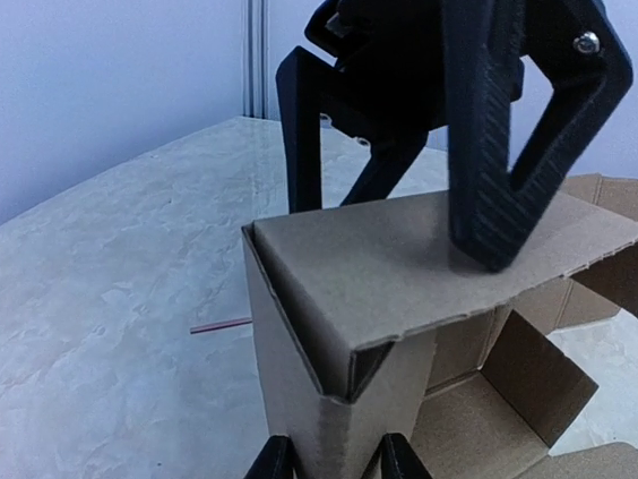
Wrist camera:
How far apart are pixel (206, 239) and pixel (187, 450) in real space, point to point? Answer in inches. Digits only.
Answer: 6.7
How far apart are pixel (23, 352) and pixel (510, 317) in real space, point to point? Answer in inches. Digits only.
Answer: 10.3
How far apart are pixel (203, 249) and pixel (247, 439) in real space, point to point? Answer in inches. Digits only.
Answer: 6.1
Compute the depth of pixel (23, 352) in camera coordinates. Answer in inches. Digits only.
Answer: 7.1
